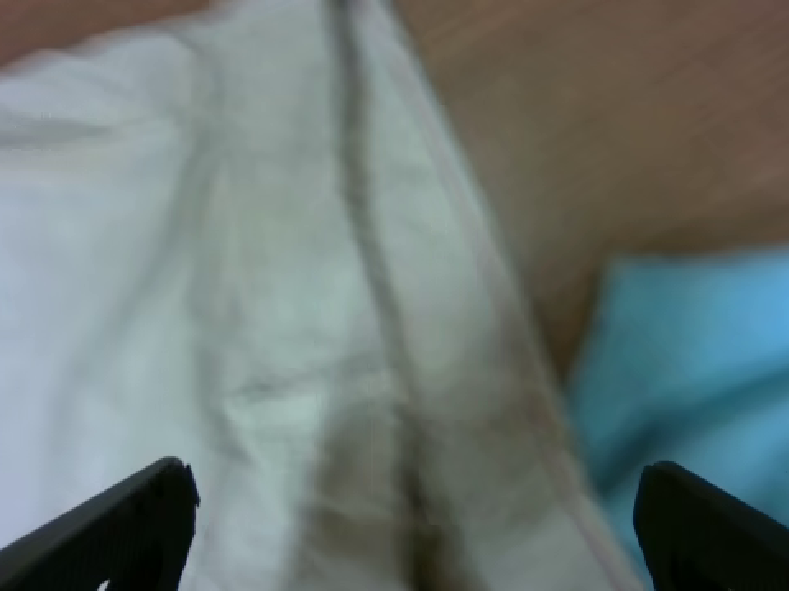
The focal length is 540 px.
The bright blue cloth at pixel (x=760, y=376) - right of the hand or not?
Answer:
Yes
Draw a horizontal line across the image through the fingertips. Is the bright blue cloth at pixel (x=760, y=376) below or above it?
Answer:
Above
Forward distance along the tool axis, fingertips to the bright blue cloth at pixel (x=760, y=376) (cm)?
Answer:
Roughly 6.0 centimeters
